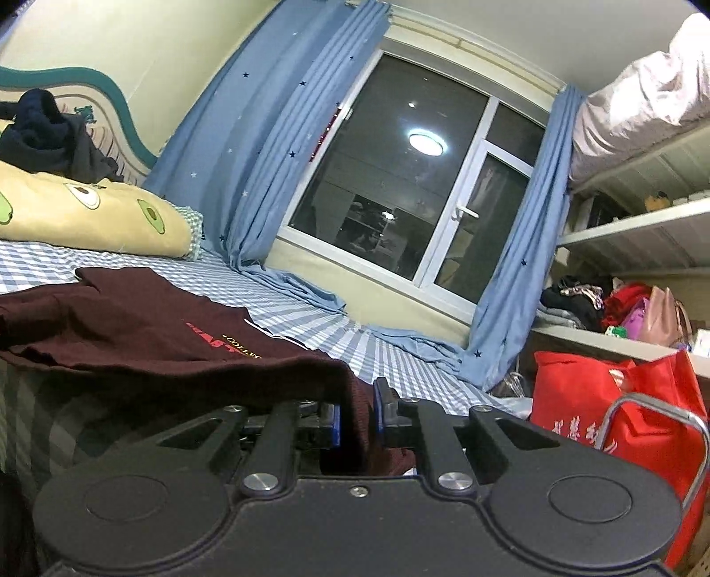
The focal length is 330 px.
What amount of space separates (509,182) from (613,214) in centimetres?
66.7

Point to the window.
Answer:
[408,187]

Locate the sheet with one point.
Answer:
[355, 346]

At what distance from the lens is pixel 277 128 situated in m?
1.491

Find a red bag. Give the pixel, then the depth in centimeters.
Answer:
(574, 390), 61.5 centimeters

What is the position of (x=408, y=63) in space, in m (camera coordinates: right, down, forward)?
(0.324, -1.616, 1.759)

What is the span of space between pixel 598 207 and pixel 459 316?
96.9cm

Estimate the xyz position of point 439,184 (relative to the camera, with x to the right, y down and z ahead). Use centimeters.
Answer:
(46.2, -70.2, 178.7)

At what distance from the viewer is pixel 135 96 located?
1.153 m

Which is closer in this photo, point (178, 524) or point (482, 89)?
point (178, 524)

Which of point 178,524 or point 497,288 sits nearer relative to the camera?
point 178,524

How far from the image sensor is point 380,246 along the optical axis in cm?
179.9

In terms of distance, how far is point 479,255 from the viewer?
175.1 centimetres

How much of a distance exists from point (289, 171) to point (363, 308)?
77.9cm

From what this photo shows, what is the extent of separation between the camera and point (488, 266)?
1.746 meters

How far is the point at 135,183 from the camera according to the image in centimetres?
147.5

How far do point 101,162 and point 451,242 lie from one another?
66.56 inches

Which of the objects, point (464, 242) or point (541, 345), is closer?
point (541, 345)

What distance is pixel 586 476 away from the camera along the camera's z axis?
4.9 cm

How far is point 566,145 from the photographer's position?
1.430 meters
